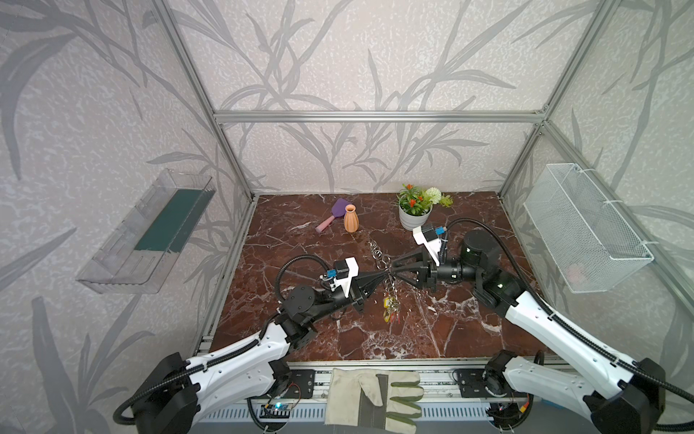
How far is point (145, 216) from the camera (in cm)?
68.8
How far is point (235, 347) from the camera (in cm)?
49.8
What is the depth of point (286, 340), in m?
0.553
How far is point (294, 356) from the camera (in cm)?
79.9
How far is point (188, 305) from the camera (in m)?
0.858
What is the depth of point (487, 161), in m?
1.145
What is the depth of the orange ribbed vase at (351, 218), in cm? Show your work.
Actual size ≈ 12.7 cm
Opposite edges: (351, 202), (351, 233)
Size in the image = 233 - 202 = 31 px
Focal length ≈ 270 px
Distance from the camera = focal length * actual size / size in the image = 270 * 12.7 / 31 = 110.6 cm
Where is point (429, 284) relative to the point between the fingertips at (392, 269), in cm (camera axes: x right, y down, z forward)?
7.6, 2.2, -4.8
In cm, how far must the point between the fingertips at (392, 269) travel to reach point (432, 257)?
10.1
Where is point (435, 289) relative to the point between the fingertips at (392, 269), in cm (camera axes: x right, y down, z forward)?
8.9, 3.3, -4.9
